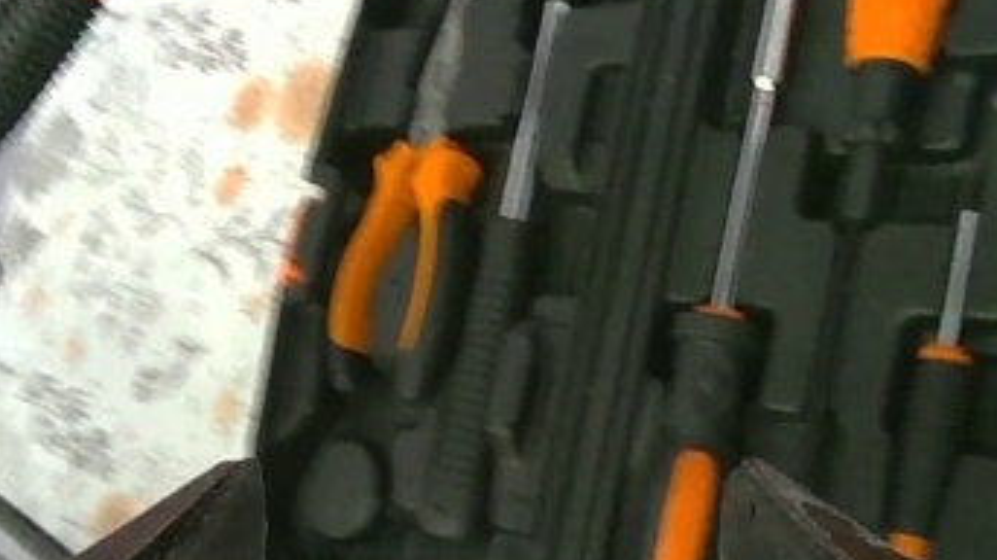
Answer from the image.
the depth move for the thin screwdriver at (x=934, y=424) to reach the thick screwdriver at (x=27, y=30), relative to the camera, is closer
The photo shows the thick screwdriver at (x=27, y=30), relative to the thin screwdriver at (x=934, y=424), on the left.
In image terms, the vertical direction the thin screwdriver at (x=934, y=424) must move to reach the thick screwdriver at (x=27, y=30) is up.
